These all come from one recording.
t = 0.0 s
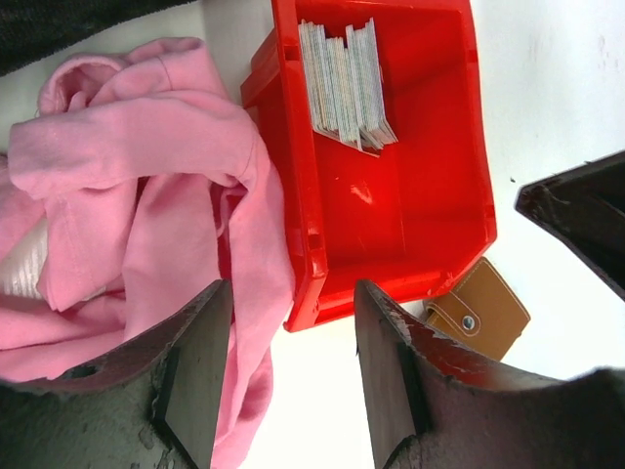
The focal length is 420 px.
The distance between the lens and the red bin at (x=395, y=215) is 311 millimeters.
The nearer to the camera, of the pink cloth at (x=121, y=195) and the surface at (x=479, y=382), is the surface at (x=479, y=382).
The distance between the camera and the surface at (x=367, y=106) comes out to 223 millimeters.
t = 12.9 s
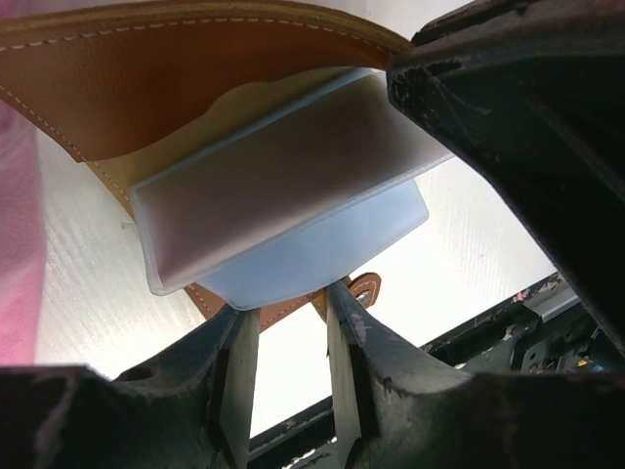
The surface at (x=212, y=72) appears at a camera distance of 101 millimeters.
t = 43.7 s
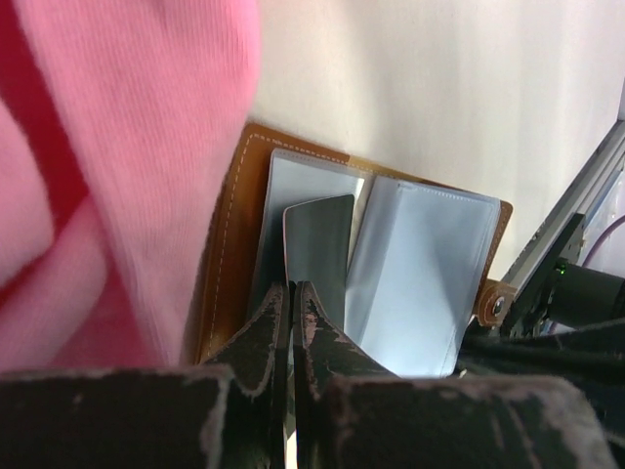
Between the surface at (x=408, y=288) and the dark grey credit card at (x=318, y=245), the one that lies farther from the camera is the surface at (x=408, y=288).
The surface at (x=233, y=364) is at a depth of 77 millimeters.
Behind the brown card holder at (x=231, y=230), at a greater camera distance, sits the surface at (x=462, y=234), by 62 millimeters.
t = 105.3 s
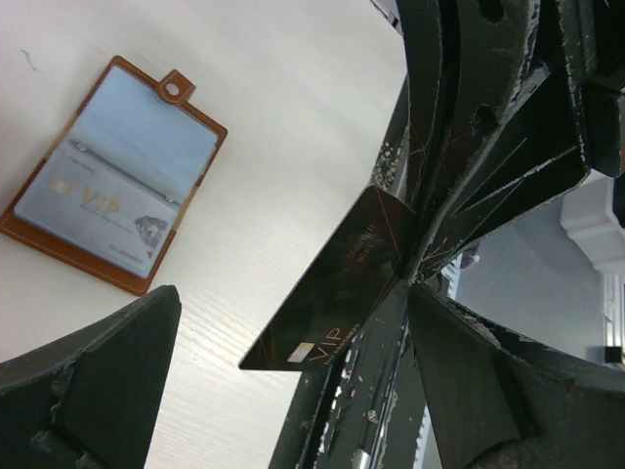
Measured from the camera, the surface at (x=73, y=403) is 74 millimeters away.
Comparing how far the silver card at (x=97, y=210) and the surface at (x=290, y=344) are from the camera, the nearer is the surface at (x=290, y=344).
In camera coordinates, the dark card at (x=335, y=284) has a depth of 157 millimeters.
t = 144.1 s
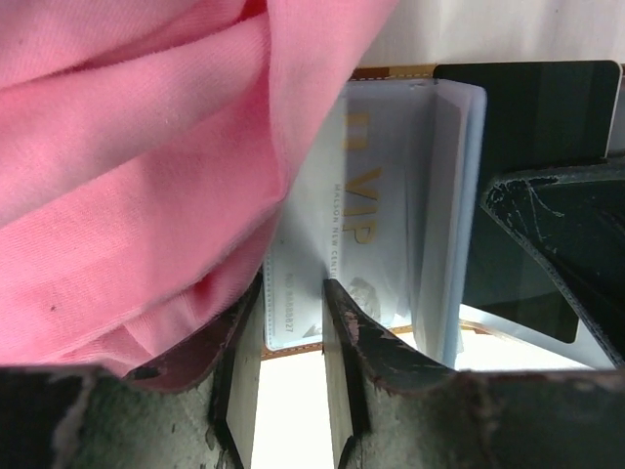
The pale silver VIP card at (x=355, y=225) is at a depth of 142 millimeters.
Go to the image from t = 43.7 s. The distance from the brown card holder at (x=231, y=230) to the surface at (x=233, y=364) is 66 millimeters.
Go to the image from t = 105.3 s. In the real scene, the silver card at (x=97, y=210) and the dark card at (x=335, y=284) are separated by 211 millimeters, point to point.
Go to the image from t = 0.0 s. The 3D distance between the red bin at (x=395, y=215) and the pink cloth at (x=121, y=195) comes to 192 millimeters.
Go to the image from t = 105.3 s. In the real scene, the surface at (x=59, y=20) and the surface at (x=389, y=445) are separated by 460 millimeters, point to point.
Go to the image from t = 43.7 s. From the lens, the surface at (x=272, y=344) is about 88 millimeters away.
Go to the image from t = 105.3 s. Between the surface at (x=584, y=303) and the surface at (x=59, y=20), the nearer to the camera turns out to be the surface at (x=59, y=20).
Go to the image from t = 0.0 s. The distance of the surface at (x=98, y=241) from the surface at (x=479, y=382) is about 183 millimeters.
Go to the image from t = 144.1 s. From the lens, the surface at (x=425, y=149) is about 140 millimeters away.
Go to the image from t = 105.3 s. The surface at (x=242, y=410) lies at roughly 330 millimeters from the camera.
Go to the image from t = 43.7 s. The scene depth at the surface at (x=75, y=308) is 59 millimeters.
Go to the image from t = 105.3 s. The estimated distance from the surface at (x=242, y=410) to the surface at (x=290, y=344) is 198 millimeters.
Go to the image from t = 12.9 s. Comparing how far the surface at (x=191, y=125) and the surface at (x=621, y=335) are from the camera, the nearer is the surface at (x=621, y=335).
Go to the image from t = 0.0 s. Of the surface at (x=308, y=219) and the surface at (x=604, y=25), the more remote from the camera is the surface at (x=604, y=25).
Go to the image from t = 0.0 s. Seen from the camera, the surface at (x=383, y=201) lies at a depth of 307 millimeters.
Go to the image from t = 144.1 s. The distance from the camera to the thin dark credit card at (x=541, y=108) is 120 millimeters.
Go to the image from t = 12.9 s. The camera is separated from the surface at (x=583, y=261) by 70 millimeters.
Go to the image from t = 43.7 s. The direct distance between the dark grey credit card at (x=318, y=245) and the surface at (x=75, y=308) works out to 108 millimeters.
